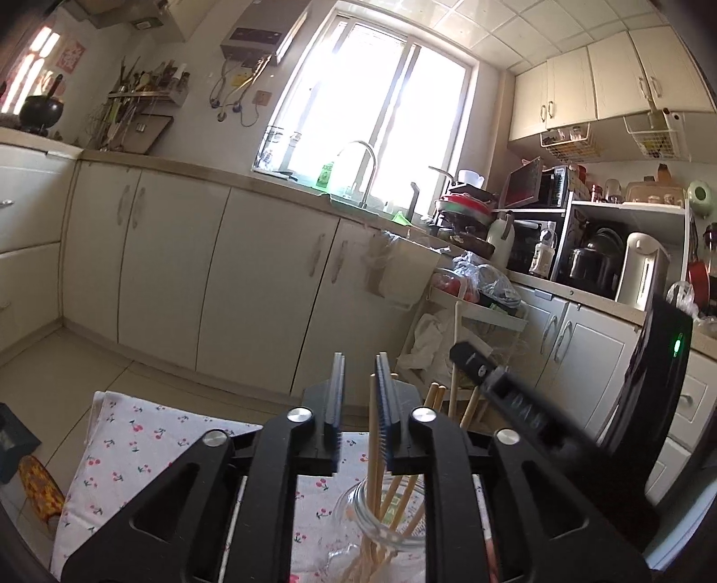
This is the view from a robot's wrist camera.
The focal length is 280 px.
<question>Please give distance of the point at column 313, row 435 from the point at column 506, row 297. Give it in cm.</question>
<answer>89.2 centimetres</answer>
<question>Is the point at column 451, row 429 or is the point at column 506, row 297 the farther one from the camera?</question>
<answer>the point at column 506, row 297</answer>
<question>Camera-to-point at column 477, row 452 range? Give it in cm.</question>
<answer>6.8 centimetres</answer>
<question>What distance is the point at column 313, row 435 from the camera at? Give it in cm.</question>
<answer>7.5 centimetres</answer>
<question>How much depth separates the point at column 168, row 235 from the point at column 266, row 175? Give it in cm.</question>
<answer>51.4 centimetres</answer>
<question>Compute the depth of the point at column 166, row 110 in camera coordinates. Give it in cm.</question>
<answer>98.3 centimetres</answer>
